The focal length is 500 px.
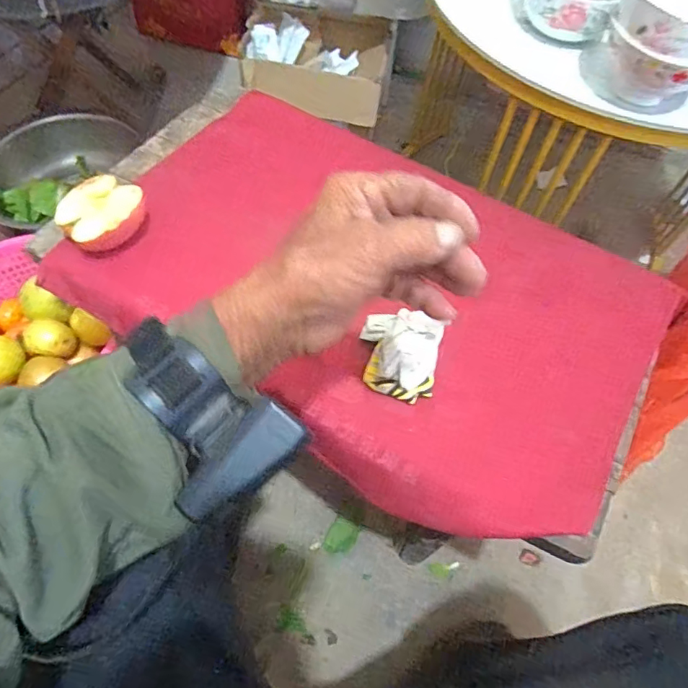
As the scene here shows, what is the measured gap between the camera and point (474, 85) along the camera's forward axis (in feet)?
3.618

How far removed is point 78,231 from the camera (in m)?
0.532

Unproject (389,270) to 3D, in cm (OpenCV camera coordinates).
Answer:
(2.4, -3.9, 26.3)

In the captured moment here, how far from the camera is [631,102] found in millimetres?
579

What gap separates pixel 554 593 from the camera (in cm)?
70.6

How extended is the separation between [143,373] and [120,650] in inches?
8.71

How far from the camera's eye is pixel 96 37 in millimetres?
1056

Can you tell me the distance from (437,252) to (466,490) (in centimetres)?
27.8

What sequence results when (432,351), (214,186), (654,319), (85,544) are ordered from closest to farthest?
(85,544), (432,351), (654,319), (214,186)

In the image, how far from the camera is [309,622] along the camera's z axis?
67.7 centimetres

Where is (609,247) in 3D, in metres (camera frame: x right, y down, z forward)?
(0.555, -0.203, 1.044)

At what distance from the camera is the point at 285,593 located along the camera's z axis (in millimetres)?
690

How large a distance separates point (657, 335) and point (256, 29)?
3.138 ft

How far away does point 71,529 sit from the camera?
0.745 ft

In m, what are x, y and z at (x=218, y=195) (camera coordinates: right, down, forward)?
(-0.183, -0.218, 0.732)

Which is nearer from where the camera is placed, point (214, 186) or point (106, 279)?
point (106, 279)

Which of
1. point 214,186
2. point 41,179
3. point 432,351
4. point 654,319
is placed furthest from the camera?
point 41,179

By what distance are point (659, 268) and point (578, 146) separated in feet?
1.758

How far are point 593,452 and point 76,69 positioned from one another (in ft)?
3.969

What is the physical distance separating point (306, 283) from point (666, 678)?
1.259 ft

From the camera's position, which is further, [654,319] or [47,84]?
[47,84]

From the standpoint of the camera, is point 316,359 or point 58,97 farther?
point 58,97

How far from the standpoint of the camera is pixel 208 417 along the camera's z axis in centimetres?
25.2
